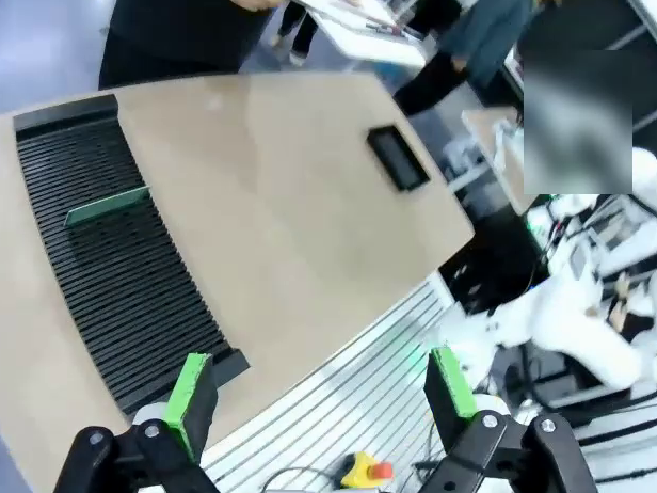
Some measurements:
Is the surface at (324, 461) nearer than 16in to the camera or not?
no

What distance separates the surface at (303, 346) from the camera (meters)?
0.621m

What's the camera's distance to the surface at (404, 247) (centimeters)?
88.6cm

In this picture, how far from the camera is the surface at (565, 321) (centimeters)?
75.7cm

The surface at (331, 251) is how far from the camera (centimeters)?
74.2cm

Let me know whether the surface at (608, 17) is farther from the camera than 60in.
yes

